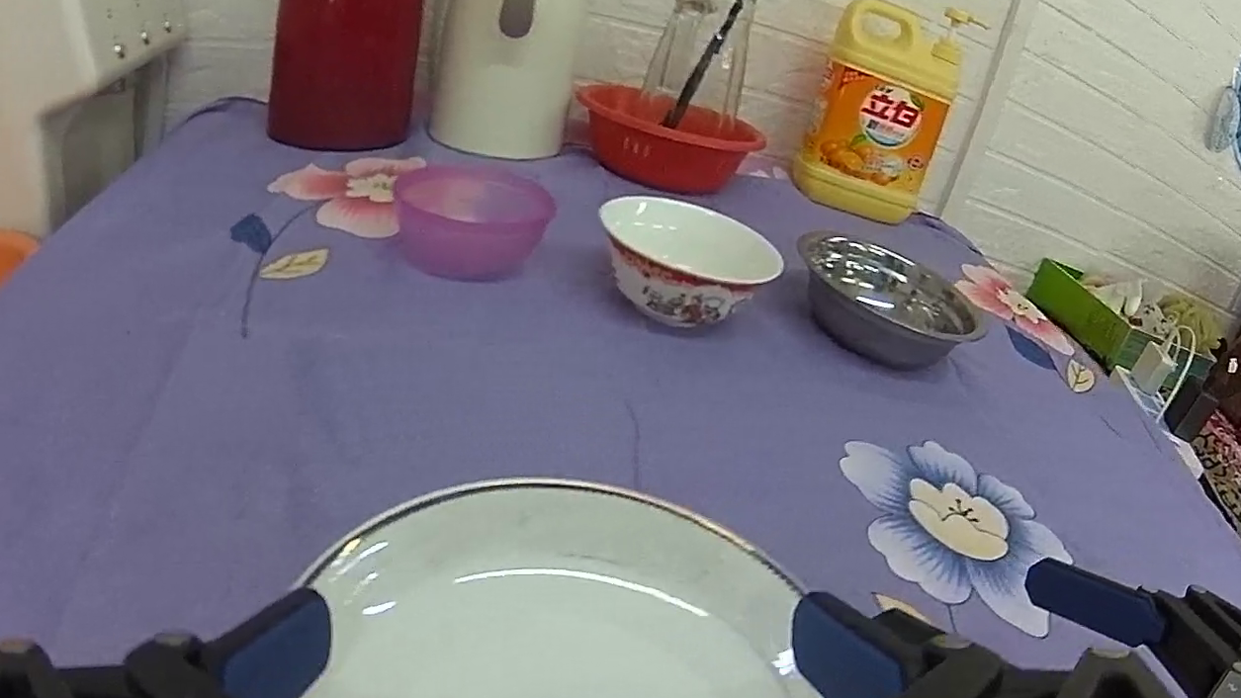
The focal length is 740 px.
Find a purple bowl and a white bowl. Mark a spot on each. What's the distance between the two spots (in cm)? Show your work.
Purple bowl: at (470, 223), depth ≈ 39.7 cm
White bowl: at (673, 281), depth ≈ 39.2 cm
Offset in the image plane ≈ 11.6 cm
Depth offset = 39.7 - 39.2 = 0.5 cm
Straight-line distance = √(offset in the image plane² + depth offset²) = √(11.6² + 0.5²) = 11.6 cm
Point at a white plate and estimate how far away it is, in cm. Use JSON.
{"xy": [530, 638], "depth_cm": 21.4}
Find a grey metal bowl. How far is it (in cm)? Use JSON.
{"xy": [909, 326], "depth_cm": 41.7}
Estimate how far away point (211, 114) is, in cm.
61.7
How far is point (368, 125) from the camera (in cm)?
59.3
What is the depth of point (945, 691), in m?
0.079
